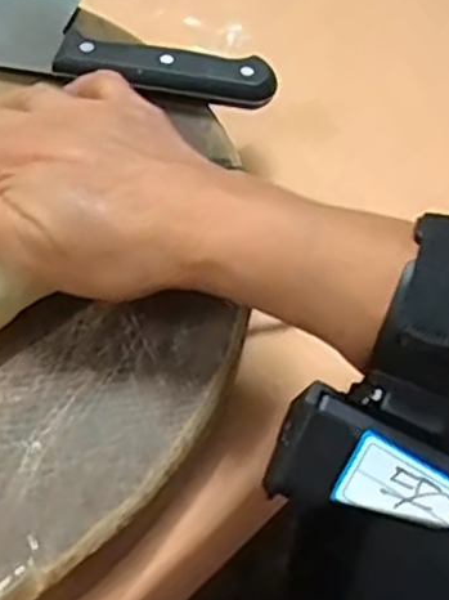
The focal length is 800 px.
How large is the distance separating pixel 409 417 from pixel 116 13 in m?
0.36

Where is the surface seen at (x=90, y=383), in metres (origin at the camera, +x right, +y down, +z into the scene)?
(-0.050, 0.030, 0.307)

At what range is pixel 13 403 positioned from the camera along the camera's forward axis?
0.30m

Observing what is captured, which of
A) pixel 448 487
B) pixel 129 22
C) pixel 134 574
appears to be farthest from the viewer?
pixel 129 22

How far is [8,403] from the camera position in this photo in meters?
0.30

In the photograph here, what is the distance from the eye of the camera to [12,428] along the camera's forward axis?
0.962ft

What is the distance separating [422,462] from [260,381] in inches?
4.24

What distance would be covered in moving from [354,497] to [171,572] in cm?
8.7

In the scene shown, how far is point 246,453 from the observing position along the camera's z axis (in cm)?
33.5

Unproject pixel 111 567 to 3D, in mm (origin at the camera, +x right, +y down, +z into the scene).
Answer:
(-42, 96, 310)

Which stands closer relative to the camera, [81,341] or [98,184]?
[98,184]

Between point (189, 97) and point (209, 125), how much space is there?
1.7 cm

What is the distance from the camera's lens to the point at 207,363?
1.042 ft

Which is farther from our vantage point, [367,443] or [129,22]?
[129,22]

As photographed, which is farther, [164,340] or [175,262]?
[164,340]

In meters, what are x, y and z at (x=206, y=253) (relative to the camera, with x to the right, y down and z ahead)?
(-0.006, -0.016, 0.271)

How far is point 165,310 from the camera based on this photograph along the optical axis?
328 mm

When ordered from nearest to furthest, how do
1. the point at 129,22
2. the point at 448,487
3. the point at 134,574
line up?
the point at 448,487 → the point at 134,574 → the point at 129,22

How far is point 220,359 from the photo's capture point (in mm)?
319

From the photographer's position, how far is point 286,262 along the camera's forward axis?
26.7 centimetres

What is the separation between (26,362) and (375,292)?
136 millimetres

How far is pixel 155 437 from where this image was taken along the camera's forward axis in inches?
11.75

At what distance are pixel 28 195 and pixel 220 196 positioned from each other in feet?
0.22
